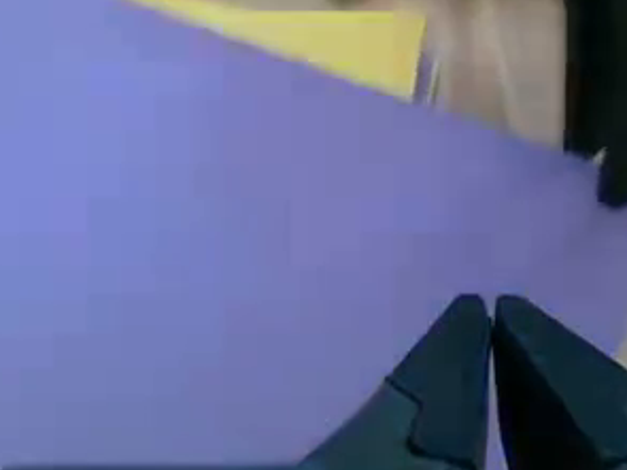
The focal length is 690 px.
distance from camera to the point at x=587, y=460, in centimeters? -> 5.9 centimeters.
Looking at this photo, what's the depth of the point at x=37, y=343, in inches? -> 8.4 inches.
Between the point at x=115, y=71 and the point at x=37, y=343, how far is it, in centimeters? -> 11.3 centimeters.
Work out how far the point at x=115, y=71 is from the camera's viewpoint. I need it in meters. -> 0.277 meters.
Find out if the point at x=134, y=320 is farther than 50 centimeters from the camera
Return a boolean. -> False
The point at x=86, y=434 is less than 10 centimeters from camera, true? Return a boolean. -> False
